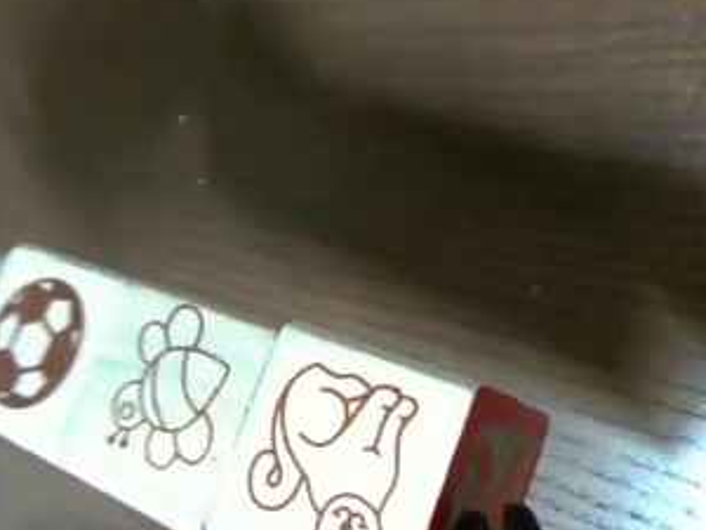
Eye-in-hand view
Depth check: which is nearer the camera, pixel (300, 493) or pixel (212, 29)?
pixel (300, 493)
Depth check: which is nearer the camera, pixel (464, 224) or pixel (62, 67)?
pixel (464, 224)
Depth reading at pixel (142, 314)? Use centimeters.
approximately 12.2 centimetres
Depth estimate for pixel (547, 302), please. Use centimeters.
approximately 13.3 centimetres
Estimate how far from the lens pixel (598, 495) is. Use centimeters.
approximately 12.9 centimetres
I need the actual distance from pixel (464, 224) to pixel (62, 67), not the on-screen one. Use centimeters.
approximately 16.5 centimetres
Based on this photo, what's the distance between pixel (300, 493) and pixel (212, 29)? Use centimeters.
approximately 13.5 centimetres
